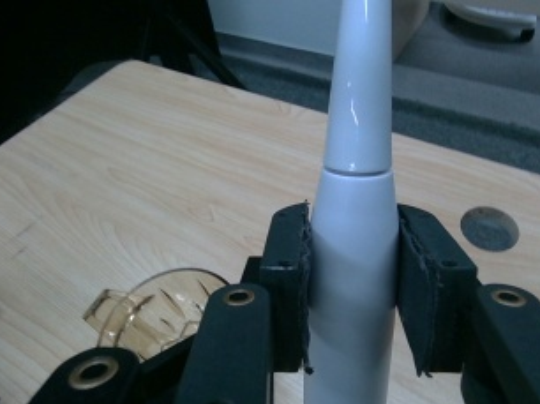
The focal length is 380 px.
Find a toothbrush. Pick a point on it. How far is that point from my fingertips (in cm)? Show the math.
Where the fingertips would meet: pixel (347, 240), depth ≈ 11.2 cm
Toothbrush: pixel (353, 221), depth ≈ 8.7 cm
Forward = object depth − fingertip depth = 8.7 − 11.2 = -2.5 cm
Right of the fingertips ≈ 0.0 cm
Down from the fingertips ≈ -0.6 cm
Straight-line distance = √(forward² + right² + down²) = √((-2.5)² + 0.0² + (-0.6)²) = 2.6 cm
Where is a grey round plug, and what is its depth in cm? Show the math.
Location: (489, 228)
Opposite edges: (461, 229), (517, 229)
Span in the image = 517 − 461 = 56 px
Actual span ≈ 4.9 cm
Distance = focal length × actual span ÷ span in the image = 380 × 4.9 ÷ 56 = 33.3 cm
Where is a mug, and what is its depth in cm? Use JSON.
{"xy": [150, 311], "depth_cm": 22.3}
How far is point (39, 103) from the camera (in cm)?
129.6
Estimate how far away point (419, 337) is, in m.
0.08
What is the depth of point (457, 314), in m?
0.07
